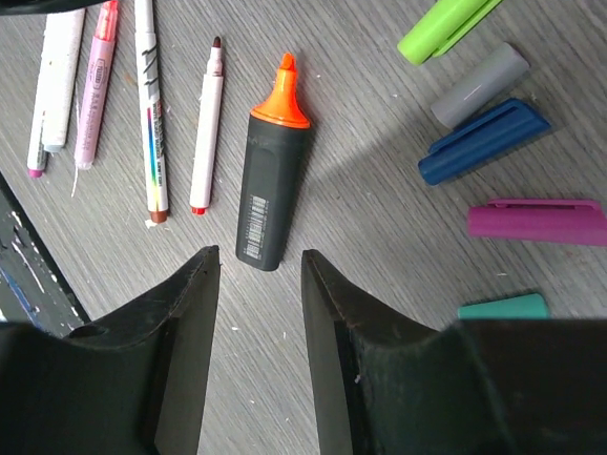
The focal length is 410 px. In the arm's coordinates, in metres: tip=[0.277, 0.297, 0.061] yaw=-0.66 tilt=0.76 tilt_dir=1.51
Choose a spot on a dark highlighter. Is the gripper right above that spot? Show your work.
Dark highlighter: at (271, 198)
Where the gripper would land: (311, 220)
Gap right in the picture ≈ -0.013 m
Gap up in the picture ≈ 0.012 m
Picture right, in the arm's axes = (cos(yaw), sin(yaw)) = (cos(-0.66), sin(-0.66)) = (0.790, -0.613)
Picture up, in the arm's axes = (-sin(yaw), cos(yaw)) = (0.613, 0.790)
Move = gap right × picture right + gap up × picture up = -0.013 × (0.790, -0.613) + 0.012 × (0.613, 0.790) = (-0.003, 0.017) m
Target = tip + move = (0.277, 0.297) + (-0.003, 0.017) = (0.274, 0.314) m
Distance to move = √((-0.003)² + 0.017²) = 0.017 m
Lined up (within 0.02 m)? 0.017 < 0.02, so yes
